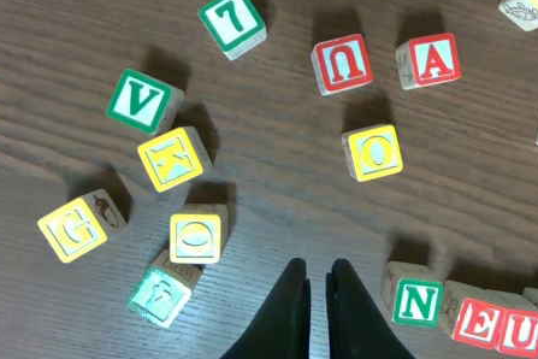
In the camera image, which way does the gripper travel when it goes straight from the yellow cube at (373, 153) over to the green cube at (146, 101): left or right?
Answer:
left
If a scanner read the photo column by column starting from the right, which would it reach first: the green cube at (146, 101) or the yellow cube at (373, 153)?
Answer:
the yellow cube
